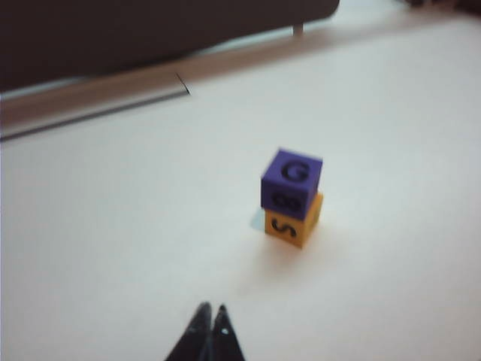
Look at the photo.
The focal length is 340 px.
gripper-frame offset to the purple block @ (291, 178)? 5.2 cm right / 8.4 cm down / 23.7 cm forward
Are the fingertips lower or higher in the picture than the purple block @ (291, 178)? lower
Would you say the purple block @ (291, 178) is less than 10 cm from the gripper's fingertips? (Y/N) N
